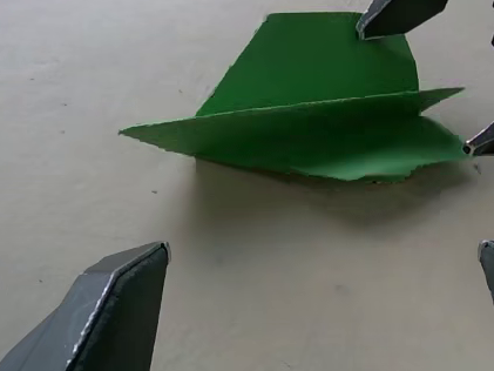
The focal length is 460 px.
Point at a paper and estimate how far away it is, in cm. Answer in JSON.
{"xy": [317, 100], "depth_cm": 19.6}
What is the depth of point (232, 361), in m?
0.143
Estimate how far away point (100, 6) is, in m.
0.235
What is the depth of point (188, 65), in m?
0.221
